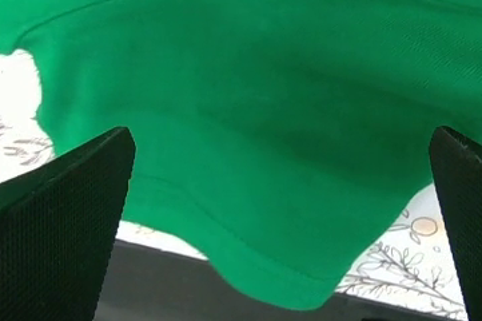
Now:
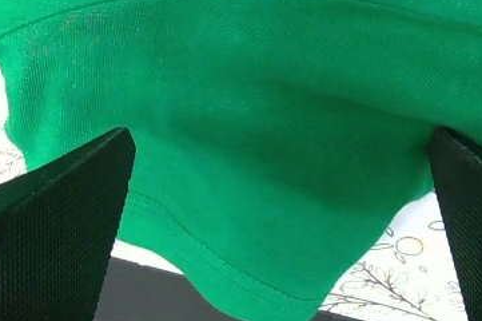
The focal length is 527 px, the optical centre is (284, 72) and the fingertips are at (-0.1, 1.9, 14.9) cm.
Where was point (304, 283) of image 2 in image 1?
[322, 264]
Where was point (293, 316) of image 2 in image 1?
[311, 296]
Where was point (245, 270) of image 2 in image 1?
[265, 252]
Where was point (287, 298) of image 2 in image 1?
[306, 279]
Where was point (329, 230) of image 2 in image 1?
[347, 212]
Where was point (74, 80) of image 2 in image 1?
[105, 70]
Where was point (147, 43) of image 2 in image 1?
[177, 32]
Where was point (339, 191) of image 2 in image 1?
[359, 175]
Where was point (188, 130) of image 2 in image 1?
[214, 116]
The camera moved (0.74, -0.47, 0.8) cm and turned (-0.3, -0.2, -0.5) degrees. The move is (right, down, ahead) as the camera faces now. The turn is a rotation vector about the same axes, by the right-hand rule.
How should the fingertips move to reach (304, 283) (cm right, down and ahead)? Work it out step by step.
Match in image 1: (322, 264)
Lens distortion: small
With the camera's turn undone = (322, 264) rotated by (0.3, 0.2, 0.5) degrees = (322, 261)
Shift in y = 261 - 283 = -22 px
Pixels from centre = 261 - 72 = 189 px
Depth = (focal length * move down - pixels from centre * move ahead) / shift = (527 * (-0.47) - 189 * 0.8) / (-22) = (-247.69 - 151.2) / (-22) = -398.89 / (-22) = 18.1 cm
Right of the camera = (x - centre x) * depth / focal length = (304 - 284) * 18.1 / 527 = 0.7 cm
Down from the camera = (y - centre y) * depth / focal length = (283 - 72) * 18.1 / 527 = 7.2 cm
Offset = (right, down, depth) - fingertips = (0.7, 7.2, 18.1) - (-0.1, 1.9, 14.9) = (0.8, 5.3, 3.2) cm
Between the fingers? no
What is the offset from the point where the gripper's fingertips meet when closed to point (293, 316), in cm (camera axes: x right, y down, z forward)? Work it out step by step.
Match in image 1: (311, 296)
Lens distortion: small
With the camera's turn undone = (311, 296) rotated by (0.3, 0.2, 0.5) degrees = (311, 293)
Shift in y = 293 - 316 = -23 px
Pixels from centre = 293 - 72 = 221 px
Depth = (focal length * move down - pixels from centre * move ahead) / shift = (527 * (-0.47) - 221 * 0.8) / (-23) = (-247.69 - 176.8) / (-23) = -424.49 / (-23) = 18.5 cm
Right of the camera = (x - centre x) * depth / focal length = (293 - 284) * 18.5 / 527 = 0.3 cm
Down from the camera = (y - centre y) * depth / focal length = (316 - 72) * 18.5 / 527 = 8.6 cm
Offset = (right, down, depth) - fingertips = (0.3, 8.6, 18.5) - (-0.1, 1.9, 14.9) = (0.4, 6.7, 3.6) cm
Between the fingers? no
